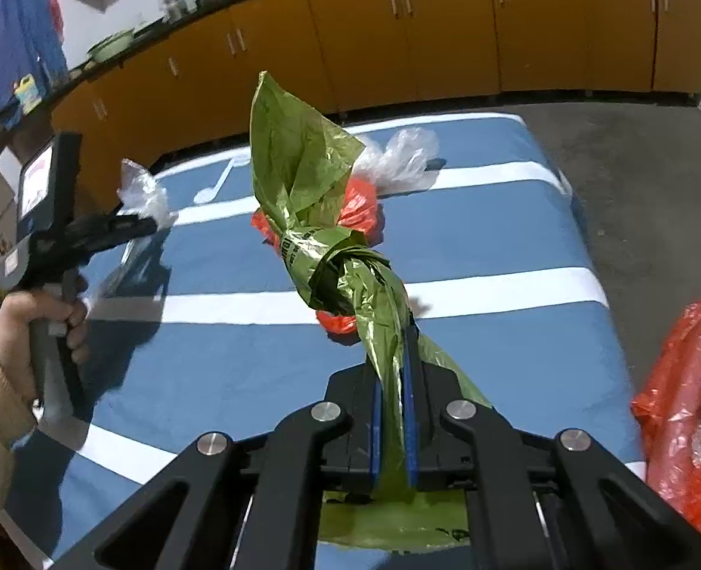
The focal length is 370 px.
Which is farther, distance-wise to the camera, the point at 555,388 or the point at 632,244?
the point at 632,244

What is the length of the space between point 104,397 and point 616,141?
1.589 meters

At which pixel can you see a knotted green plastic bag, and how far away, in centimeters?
[322,210], 12.8 centimeters

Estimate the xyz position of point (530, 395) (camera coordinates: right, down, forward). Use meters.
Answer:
(0.089, 0.058, 0.165)

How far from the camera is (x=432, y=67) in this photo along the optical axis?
134.6 centimetres

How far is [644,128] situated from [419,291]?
1576mm

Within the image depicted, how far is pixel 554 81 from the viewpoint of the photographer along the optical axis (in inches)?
49.61

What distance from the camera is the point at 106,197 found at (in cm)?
158.7

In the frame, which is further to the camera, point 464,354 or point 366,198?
point 366,198

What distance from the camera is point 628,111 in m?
1.179

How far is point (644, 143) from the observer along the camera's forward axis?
100.6 cm

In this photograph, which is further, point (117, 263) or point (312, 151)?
point (117, 263)

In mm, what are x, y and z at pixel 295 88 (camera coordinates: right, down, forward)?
(-275, -900, 1528)

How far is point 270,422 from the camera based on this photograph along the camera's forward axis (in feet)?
0.643

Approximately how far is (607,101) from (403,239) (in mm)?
1752

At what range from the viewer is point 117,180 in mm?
1632

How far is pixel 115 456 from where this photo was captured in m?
0.198

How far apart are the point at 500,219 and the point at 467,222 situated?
0.083 ft

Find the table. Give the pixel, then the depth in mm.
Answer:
(251, 366), 225 mm
